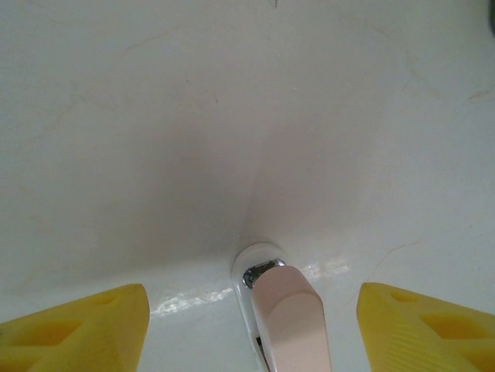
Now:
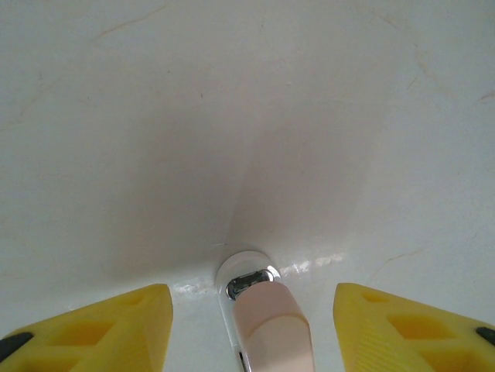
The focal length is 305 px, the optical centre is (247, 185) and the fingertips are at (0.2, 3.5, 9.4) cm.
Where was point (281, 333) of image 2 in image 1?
[299, 308]
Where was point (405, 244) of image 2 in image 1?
[406, 235]
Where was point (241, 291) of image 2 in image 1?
[257, 279]
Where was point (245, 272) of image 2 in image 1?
[260, 262]
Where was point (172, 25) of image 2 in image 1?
[189, 39]
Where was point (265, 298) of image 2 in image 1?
[280, 279]
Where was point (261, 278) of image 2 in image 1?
[274, 266]
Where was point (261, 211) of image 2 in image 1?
[272, 206]
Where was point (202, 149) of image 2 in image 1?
[217, 150]
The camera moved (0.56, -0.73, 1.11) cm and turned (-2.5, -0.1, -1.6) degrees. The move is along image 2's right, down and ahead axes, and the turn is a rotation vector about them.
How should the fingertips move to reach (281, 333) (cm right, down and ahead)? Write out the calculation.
Match in image 1: (299, 308)
Lens distortion: small
Corrected for the turn = (299, 308) rotated by (2.5, 0.1, 1.6) degrees = (295, 294)
Parallax in y = 294 − 333 = -39 px
Pixels from centre = 294 − 185 = 109 px
Depth = (focal length × move down − pixels from centre × move ahead) ÷ parallax = (305 × (-0.73) − 109 × 1.11) ÷ (-39) = (-222.65 − 120.99) ÷ (-39) = -343.64 ÷ (-39) = 8.8 cm
Right of the camera = (x − centre x) × depth ÷ focal length = (281 − 247) × 8.8 ÷ 305 = 1.0 cm
Down from the camera = (y − centre y) × depth ÷ focal length = (333 − 185) × 8.8 ÷ 305 = 4.3 cm
From the fingertips = (right, down, depth) − fingertips = (1.0, 4.3, 8.8) − (0.2, 3.5, 9.4) = (0.8, 0.8, -0.6) cm
If I closed now, would that point be between the fingertips? yes
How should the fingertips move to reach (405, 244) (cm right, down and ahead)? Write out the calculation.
Match in image 1: (406, 235)
Lens distortion: small
Corrected for the turn = (406, 235) rotated by (2.5, 0.1, 1.6) degrees = (404, 226)
Parallax in y = 226 − 244 = -18 px
Pixels from centre = 226 − 185 = 41 px
Depth = (focal length × move down − pixels from centre × move ahead) ÷ parallax = (305 × (-0.73) − 41 × 1.11) ÷ (-18) = (-222.65 − 45.51) ÷ (-18) = -268.16 ÷ (-18) = 14.9 cm
Right of the camera = (x − centre x) × depth ÷ focal length = (405 − 247) × 14.9 ÷ 305 = 7.7 cm
Down from the camera = (y − centre y) × depth ÷ focal length = (244 − 185) × 14.9 ÷ 305 = 2.9 cm
From the fingertips = (right, down, depth) − fingertips = (7.7, 2.9, 14.9) − (0.2, 3.5, 9.4) = (7.5, -0.6, 5.5) cm
If I closed now, would that point be between the fingertips? no
